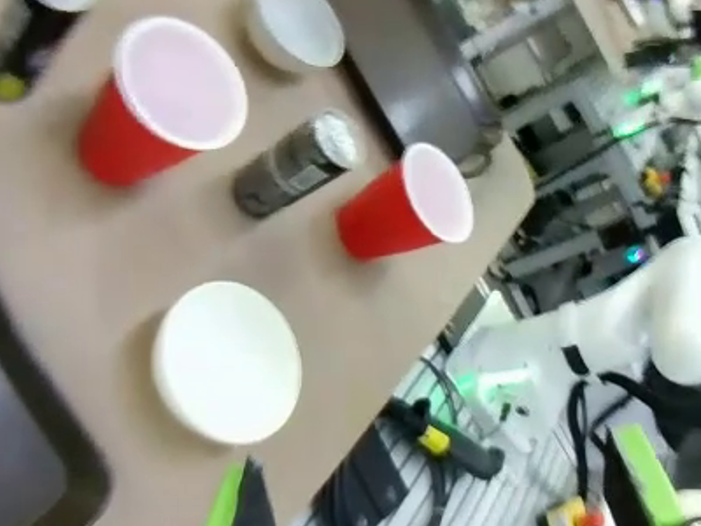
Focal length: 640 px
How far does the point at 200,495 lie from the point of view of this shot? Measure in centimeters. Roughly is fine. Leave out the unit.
43

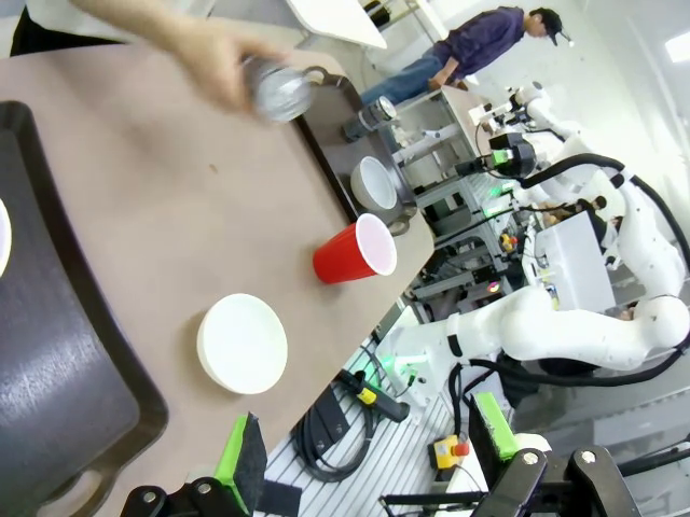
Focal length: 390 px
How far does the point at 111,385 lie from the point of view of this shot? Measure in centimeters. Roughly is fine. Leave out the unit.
32

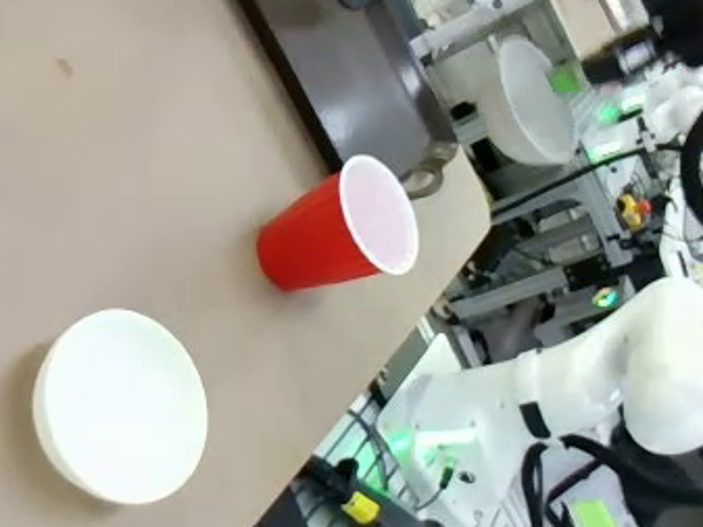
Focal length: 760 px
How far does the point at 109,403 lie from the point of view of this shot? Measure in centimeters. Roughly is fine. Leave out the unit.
41

